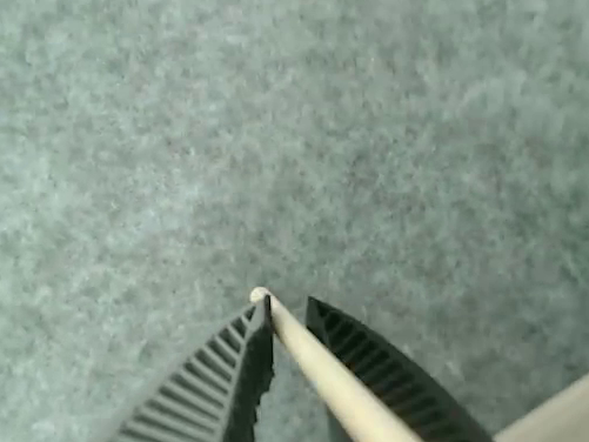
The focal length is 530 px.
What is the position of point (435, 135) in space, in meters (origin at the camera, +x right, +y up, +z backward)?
(0.042, 0.025, -0.157)

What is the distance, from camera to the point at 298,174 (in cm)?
15.6

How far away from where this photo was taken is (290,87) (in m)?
0.161

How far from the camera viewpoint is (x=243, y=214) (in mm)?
154

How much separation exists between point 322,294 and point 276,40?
7.8 centimetres

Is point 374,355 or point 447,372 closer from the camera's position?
point 374,355

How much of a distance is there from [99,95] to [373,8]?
87 mm

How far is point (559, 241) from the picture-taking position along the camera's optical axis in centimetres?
15.0

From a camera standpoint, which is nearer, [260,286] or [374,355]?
[374,355]

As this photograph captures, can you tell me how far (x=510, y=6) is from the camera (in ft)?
0.535

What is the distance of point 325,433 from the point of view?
0.143 m

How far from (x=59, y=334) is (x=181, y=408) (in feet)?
0.242

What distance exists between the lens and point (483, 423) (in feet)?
0.469

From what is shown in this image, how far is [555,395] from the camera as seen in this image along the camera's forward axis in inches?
5.64

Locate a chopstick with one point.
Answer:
[347, 400]

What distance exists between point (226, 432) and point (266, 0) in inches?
5.12

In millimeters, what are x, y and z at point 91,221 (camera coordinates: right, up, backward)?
(-59, 0, -156)
